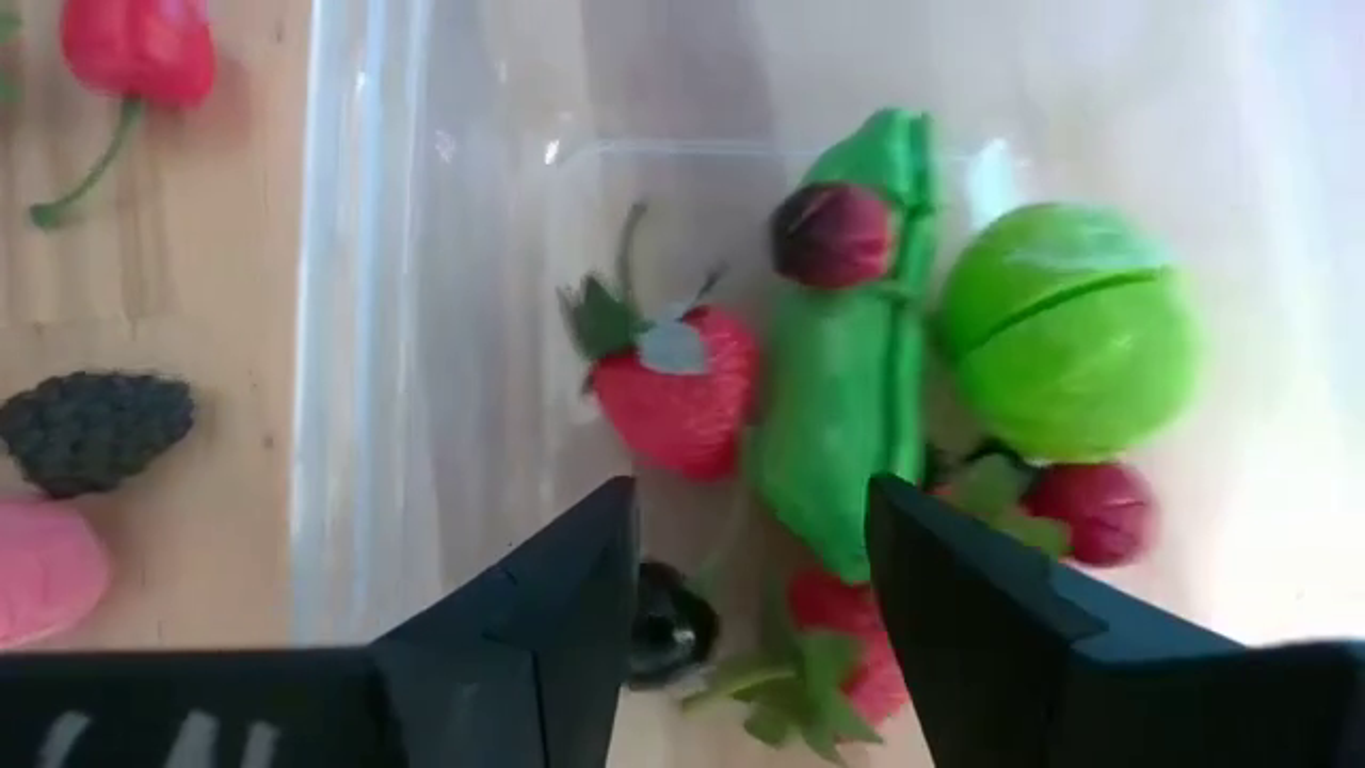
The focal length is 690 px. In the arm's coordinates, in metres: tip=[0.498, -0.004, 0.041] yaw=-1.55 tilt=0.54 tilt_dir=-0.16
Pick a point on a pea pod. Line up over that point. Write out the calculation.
Pea pod: pixel (849, 350)
Going straight down, the gripper lands at: (725, 504)
Offset right in the image ≈ 0.019 m
Offset up in the image ≈ 0.027 m
Image right, in the arm's axes = (cos(yaw), sin(yaw)) = (cos(-1.55), sin(-1.55)) = (0.021, -1.000)
Image up, in the arm's axes = (-sin(yaw), cos(yaw)) = (1.000, 0.021)
Move = offset right × image right + offset up × image up = 0.019 × (0.021, -1.000) + 0.027 × (1.000, 0.021) = (0.027, -0.018) m
Target = tip + move = (0.498, -0.004) + (0.027, -0.018) = (0.525, -0.022) m
Distance to move = √(0.027² + (-0.018)²) = 0.032 m
Lined up before moving (within 0.02 m)? 0.032 ≥ 0.02, so no
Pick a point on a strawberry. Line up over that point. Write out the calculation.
Strawberry: pixel (677, 395)
Going straight down, the gripper lands at: (725, 504)
Offset right in the image ≈ -0.013 m
Offset up in the image ≈ 0.018 m
Image right, in the arm's axes = (cos(yaw), sin(yaw)) = (cos(-1.55), sin(-1.55)) = (0.021, -1.000)
Image up, in the arm's axes = (-sin(yaw), cos(yaw)) = (1.000, 0.021)
Move = offset right × image right + offset up × image up = -0.013 × (0.021, -1.000) + 0.018 × (1.000, 0.021) = (0.018, 0.013) m
Target = tip + move = (0.498, -0.004) + (0.018, 0.013) = (0.516, 0.009) m
Distance to move = √(0.018² + 0.013²) = 0.022 m
Lined up before moving (within 0.02 m)? 0.022 ≥ 0.02, so no
